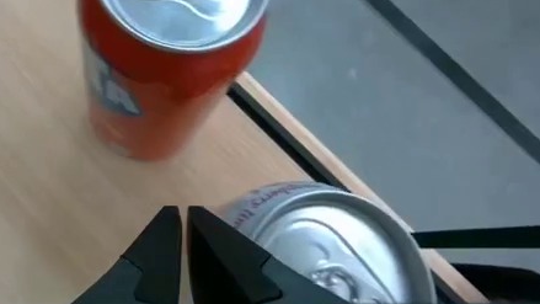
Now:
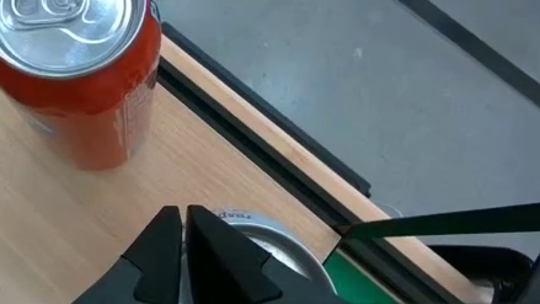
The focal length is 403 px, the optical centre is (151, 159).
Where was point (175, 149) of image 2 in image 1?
[222, 146]
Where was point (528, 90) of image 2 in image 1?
[507, 125]
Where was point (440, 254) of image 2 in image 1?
[457, 272]
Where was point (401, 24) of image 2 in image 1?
[395, 50]
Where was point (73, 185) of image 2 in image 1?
[117, 173]
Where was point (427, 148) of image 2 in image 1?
[411, 172]
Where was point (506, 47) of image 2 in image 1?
[489, 82]
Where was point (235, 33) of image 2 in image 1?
hidden
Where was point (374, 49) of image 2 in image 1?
[368, 72]
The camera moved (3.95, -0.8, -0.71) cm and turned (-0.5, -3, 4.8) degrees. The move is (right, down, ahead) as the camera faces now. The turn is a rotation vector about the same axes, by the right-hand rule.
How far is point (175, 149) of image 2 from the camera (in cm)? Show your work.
In image 1: (222, 146)
Lens distortion: small
Corrected for the turn = (222, 146) rotated by (0.5, 3, -4.8) degrees = (242, 135)
Disparity in x = 242 − 175 = 67 px
Pixels from centre = 242 − 151 = 91 px
Depth = (focal length × move right − pixels from centre × move ahead) / disparity = (403 × 3.95 − 91 × (-0.71)) / 67 = (1591.85 − (-64.61)) / 67 = 1656.46 / 67 = 24.7 cm
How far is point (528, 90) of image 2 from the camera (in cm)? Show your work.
In image 1: (507, 125)
Lens distortion: too large to triangulate
Estimated depth ≈ 122.5 cm
